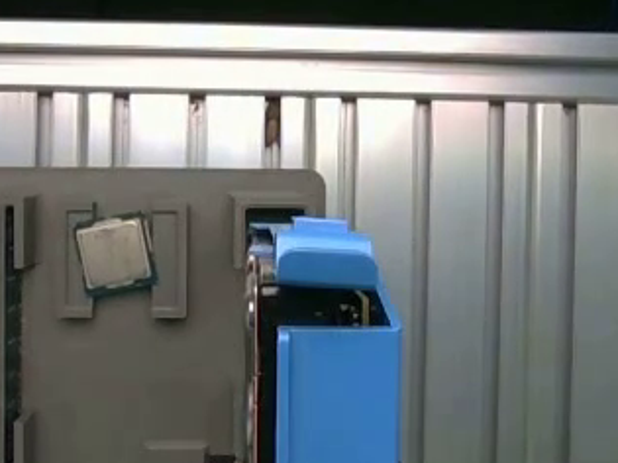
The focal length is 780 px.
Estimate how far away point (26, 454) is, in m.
0.384
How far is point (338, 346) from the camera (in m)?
0.118
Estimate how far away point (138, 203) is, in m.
0.397
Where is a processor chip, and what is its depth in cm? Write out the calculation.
Pixel: (114, 246)
Endpoints: (109, 217), (121, 289)
Size in pixels = √((121 − 109)² + (289 − 217)²) = 73 px
True size ≈ 3.6 cm
Depth = focal length × true size ÷ size in pixels = 780 × 3.6 ÷ 73 = 38.5 cm
